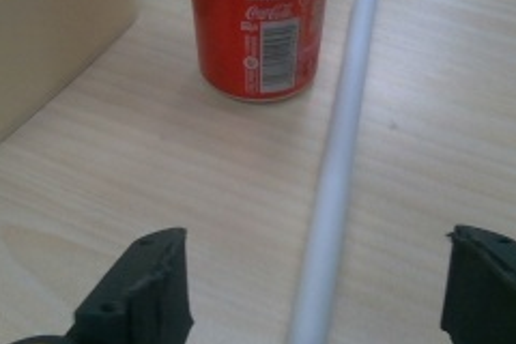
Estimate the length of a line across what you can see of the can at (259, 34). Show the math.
True span ≈ 5.2 cm
Edges: (196, 34), (321, 34)
Span in the image = 321 − 196 = 125 px
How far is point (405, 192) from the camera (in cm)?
19.3
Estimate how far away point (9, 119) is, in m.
0.196
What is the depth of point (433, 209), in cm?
18.8
